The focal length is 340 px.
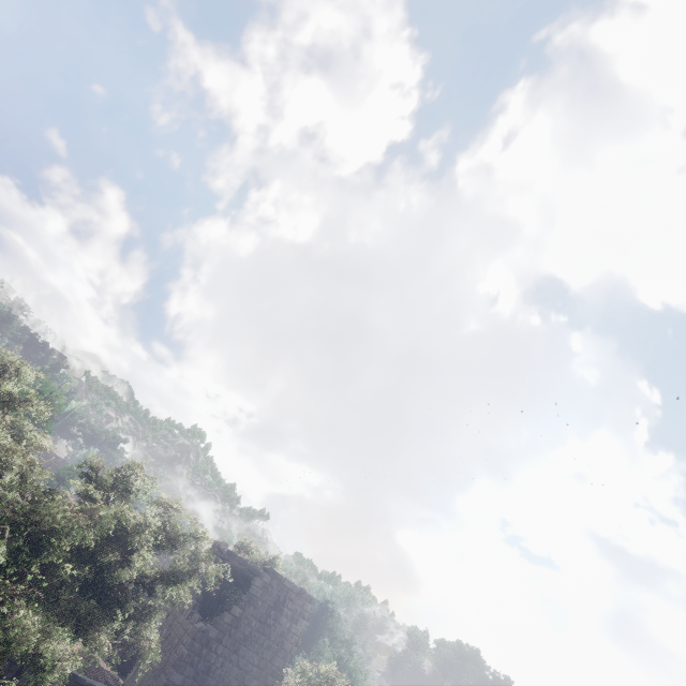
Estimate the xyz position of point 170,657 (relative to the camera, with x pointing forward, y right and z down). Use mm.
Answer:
(17891, -8973, 16409)

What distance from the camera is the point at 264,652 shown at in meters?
19.2

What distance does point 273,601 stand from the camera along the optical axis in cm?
2042

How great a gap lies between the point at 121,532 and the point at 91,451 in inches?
2813

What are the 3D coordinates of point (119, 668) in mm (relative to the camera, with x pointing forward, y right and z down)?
(26484, -17256, 25119)

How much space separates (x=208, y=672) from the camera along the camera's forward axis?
17.6 meters

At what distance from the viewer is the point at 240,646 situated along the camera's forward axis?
61.4 ft

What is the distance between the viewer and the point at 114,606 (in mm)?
11578

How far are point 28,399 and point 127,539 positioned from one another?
790 cm

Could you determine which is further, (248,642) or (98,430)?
(98,430)

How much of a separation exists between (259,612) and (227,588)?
5.67 meters

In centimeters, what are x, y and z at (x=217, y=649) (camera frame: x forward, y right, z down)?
(1811, -665, 1616)

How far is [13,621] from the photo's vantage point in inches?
287

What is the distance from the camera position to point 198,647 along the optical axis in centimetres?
1770

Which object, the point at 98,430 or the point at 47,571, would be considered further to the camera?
the point at 98,430

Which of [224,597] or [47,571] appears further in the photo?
[224,597]

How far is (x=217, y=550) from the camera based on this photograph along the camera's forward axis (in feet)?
76.4

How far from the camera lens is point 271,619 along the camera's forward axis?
65.8 feet

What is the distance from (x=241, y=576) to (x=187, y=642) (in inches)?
227

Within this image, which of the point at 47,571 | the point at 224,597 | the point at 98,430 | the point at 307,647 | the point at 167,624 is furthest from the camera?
the point at 98,430

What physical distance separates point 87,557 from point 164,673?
11.4 meters

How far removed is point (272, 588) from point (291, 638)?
114 inches

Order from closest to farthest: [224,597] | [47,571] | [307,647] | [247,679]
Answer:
[47,571] → [247,679] → [224,597] → [307,647]
